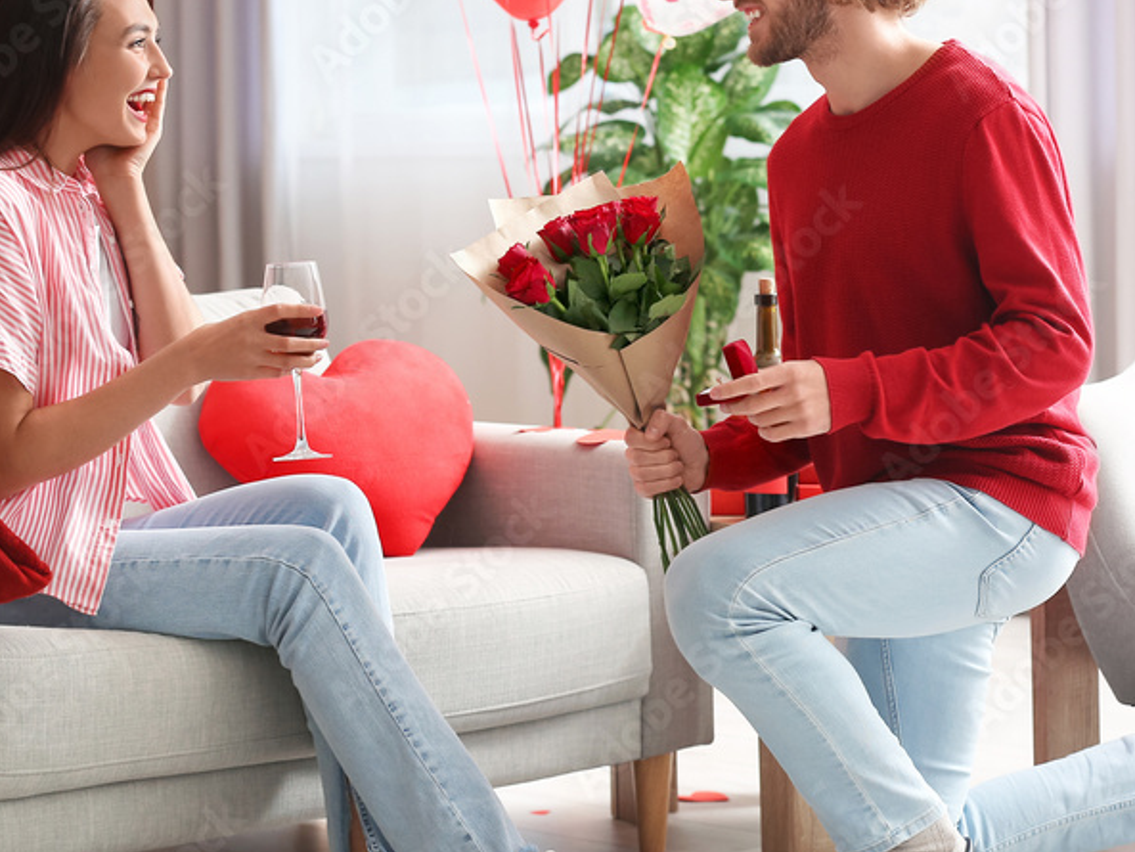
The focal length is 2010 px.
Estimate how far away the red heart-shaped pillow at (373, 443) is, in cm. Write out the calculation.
Endpoints: (200, 437), (474, 437)
Real size ~ 38.3 cm
Apparent size = 474 - 200 = 274 px
Distance = focal length * real size / apparent size = 2010 * 38.3 / 274 = 281.0 cm
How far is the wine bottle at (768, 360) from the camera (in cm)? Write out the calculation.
Endpoints: (773, 280), (762, 513)
Real size ~ 28.6 cm
Apparent size = sqrt((773 - 762)**2 + (513 - 280)**2) = 233 px
Distance = focal length * real size / apparent size = 2010 * 28.6 / 233 = 246.7 cm
